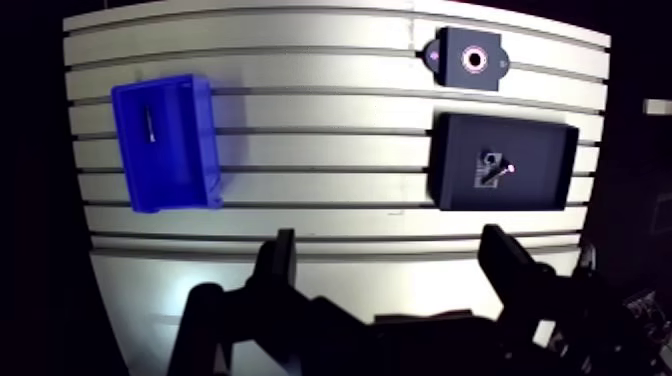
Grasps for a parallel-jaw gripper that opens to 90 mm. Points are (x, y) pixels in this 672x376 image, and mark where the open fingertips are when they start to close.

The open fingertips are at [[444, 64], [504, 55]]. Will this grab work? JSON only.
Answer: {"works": false, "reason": "finger_hits_object"}

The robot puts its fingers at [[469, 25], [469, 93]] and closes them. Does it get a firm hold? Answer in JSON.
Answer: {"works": true}

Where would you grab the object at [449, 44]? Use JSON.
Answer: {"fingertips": [[459, 93], [462, 23]]}

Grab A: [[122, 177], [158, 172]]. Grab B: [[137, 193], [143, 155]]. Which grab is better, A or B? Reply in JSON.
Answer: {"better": "A", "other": "too_narrow"}

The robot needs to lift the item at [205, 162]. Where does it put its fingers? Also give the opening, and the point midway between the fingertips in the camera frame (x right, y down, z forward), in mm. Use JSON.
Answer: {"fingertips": [[184, 181], [186, 215]], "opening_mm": 47, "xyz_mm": [-175, 9, 474]}

